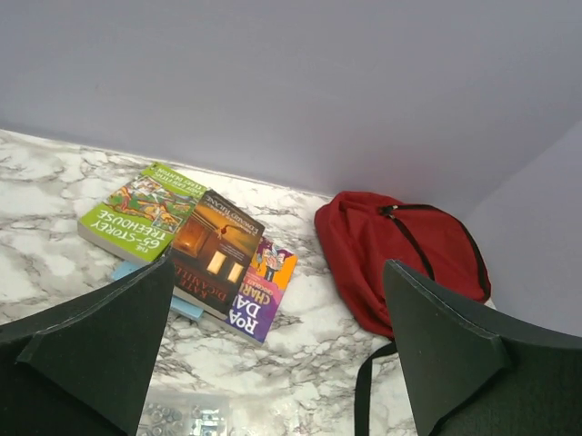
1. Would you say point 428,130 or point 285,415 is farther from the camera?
point 428,130
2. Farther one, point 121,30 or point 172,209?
point 172,209
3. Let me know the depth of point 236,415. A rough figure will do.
49 centimetres
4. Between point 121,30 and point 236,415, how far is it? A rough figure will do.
59 centimetres
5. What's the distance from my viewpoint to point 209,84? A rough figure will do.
62 centimetres
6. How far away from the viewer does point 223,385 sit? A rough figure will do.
51 centimetres
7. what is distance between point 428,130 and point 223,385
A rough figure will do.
65 centimetres
